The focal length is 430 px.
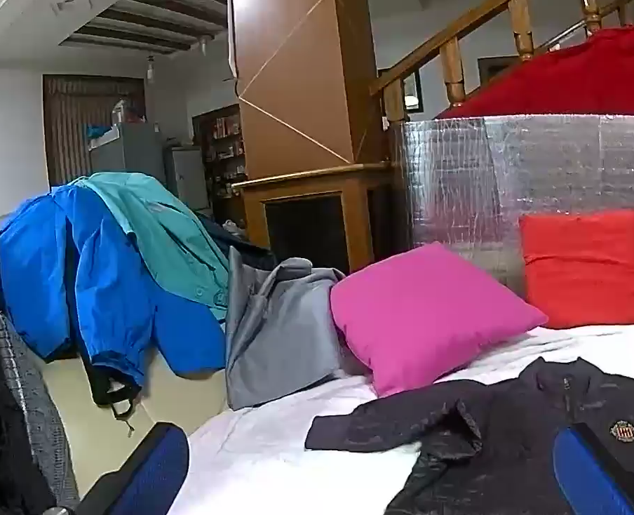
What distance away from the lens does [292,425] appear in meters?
0.77

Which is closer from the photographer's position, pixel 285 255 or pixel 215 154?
pixel 285 255

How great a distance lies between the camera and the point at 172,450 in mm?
105

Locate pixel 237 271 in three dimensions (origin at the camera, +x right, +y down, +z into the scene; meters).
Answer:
(-0.194, 0.033, 1.033)

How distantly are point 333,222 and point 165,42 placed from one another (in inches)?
181.62

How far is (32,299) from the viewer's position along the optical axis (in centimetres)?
65.9

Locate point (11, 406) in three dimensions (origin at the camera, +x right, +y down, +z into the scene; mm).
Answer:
(-494, 215, 524)

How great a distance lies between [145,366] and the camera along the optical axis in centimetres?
74.5

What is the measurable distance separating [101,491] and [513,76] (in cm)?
144.6

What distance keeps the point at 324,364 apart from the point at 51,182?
4551mm

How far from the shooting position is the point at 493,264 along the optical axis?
1365mm

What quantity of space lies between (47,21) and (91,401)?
4009mm

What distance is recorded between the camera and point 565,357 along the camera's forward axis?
2.627 feet

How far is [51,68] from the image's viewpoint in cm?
392.7

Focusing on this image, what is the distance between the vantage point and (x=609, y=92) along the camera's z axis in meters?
1.05

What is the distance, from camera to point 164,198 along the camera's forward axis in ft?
3.33

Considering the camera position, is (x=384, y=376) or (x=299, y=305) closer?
(x=384, y=376)

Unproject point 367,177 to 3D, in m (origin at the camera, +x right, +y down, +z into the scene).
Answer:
(0.155, -0.250, 1.322)

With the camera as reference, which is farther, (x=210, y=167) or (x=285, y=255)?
(x=210, y=167)

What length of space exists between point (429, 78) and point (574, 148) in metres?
3.39

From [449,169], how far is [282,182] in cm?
54.3

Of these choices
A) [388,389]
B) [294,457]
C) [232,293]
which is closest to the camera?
[294,457]

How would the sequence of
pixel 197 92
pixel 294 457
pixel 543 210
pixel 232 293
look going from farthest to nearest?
pixel 197 92 → pixel 543 210 → pixel 232 293 → pixel 294 457
